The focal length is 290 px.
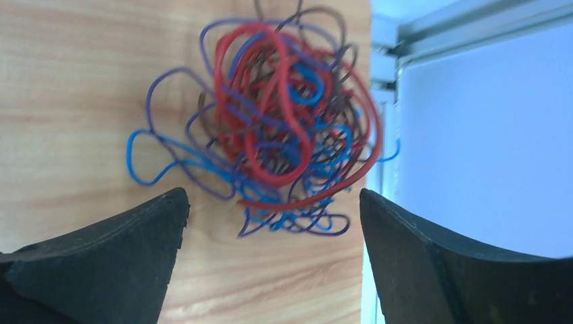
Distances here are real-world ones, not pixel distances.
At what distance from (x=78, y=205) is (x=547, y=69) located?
29.4 centimetres

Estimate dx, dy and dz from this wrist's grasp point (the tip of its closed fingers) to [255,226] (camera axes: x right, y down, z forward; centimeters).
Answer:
(-1.2, 2.4, 3.4)

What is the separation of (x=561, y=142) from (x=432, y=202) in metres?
0.106

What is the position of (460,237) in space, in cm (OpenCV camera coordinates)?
(5.2, 2.2, 8.4)

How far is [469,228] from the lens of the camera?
0.241 m

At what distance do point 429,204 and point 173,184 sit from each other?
23.1 centimetres

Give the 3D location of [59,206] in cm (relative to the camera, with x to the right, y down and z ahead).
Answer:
(-10.6, 2.2, 13.6)

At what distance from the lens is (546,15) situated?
0.187m

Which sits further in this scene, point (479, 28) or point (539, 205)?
point (479, 28)

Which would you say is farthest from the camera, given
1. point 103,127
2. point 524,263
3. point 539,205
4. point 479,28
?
point 479,28

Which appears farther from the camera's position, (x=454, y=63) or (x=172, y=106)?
(x=454, y=63)

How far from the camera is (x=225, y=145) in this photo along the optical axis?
16.1cm

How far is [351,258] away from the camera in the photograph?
0.224 meters

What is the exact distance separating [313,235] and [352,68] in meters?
0.122

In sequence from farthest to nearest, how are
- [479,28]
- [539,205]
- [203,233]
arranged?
[479,28]
[539,205]
[203,233]

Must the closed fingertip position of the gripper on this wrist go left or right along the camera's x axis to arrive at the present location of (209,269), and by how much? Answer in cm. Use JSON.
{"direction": "left", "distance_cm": 3.8}

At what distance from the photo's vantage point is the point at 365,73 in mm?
221

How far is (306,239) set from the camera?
0.203 m

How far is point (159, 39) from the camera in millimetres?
151

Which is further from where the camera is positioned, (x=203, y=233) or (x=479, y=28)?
(x=479, y=28)

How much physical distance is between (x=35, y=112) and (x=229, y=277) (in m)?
0.131

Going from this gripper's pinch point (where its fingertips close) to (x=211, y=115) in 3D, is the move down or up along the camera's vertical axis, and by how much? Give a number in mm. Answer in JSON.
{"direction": "up", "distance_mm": 44}

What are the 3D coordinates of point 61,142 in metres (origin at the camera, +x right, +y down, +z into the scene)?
(-0.104, -0.008, 0.134)

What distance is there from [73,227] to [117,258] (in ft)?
0.239

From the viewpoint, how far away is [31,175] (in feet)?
0.426

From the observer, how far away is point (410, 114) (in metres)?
0.286

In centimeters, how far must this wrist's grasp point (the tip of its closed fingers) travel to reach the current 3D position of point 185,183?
5.1
